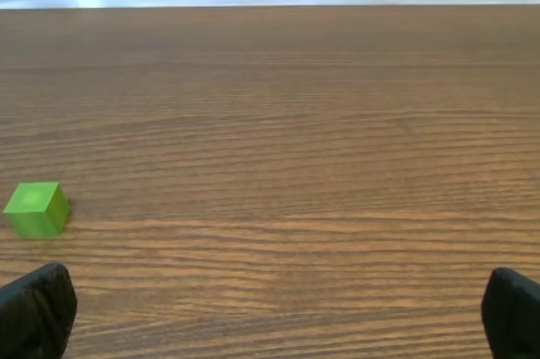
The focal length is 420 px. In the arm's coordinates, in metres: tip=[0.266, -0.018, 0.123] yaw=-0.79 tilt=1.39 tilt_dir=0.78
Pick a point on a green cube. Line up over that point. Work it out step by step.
Green cube: at (37, 209)
Where the gripper would land: below the image
Error right in the image: about -0.155 m
Error up in the image: about 0.125 m
Image right, in the arm's axes = (cos(yaw), sin(yaw)) = (cos(-0.79), sin(-0.79)) = (0.704, -0.710)
Image up, in the arm's axes = (-sin(yaw), cos(yaw)) = (0.710, 0.704)
Move = error right * image right + error up * image up = -0.155 * (0.704, -0.710) + 0.125 * (0.710, 0.704) = (-0.020, 0.198) m
New position = tip + move = (0.266, -0.018) + (-0.020, 0.198) = (0.246, 0.180) m
Length of the move = sqrt((-0.020)^2 + 0.198^2) = 0.199 m
Lined up before the move (within 0.02 m)? 0.199 >= 0.02, so no
